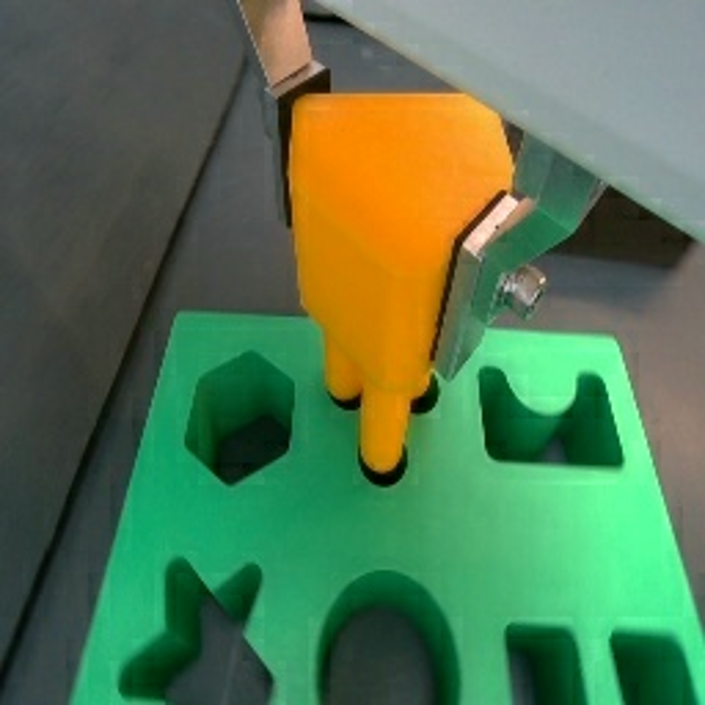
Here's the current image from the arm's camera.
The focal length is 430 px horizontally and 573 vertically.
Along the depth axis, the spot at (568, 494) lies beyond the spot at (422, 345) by 1.9 inches.
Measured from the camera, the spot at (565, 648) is 6.5 inches away.
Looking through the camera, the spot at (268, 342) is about 8.6 inches away.
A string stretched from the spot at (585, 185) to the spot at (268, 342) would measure 6.3 inches.
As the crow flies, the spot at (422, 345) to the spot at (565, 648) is 4.4 inches.
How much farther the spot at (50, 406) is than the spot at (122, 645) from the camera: 2.7 inches.
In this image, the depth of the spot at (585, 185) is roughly 3.4 inches.
